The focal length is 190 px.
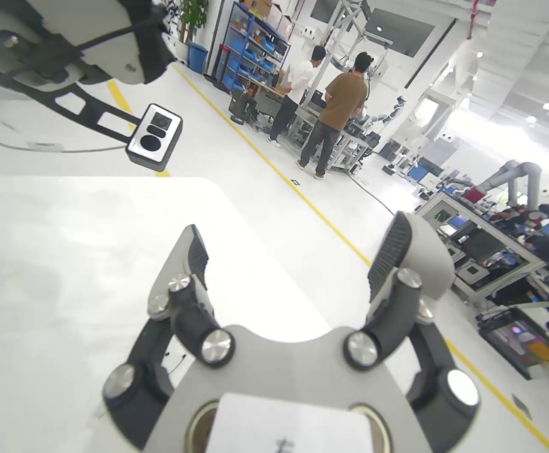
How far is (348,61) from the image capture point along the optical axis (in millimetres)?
4067

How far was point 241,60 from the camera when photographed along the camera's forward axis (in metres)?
4.215

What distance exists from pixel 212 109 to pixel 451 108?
6231 millimetres

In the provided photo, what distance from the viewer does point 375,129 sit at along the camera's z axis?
4.342 meters

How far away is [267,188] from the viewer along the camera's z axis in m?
2.236

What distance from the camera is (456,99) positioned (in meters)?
5.271

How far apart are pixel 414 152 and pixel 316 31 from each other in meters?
4.371

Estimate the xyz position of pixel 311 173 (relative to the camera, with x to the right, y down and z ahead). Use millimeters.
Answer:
(365, -668, 3397)

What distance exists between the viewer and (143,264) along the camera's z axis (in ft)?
1.173

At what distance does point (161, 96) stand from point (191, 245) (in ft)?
11.208

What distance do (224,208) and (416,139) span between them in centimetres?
686.1

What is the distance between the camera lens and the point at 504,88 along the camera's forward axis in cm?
437.7

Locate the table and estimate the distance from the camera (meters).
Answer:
(85,257), 0.320 meters

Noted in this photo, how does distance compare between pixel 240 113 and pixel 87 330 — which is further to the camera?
pixel 240 113

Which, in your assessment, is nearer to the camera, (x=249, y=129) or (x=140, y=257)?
(x=140, y=257)

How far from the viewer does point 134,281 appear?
0.329m

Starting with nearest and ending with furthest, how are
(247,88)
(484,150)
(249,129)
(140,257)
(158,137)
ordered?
(158,137) < (140,257) < (249,129) < (247,88) < (484,150)

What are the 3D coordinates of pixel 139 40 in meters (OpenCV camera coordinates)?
(-0.093, -0.104, 0.116)
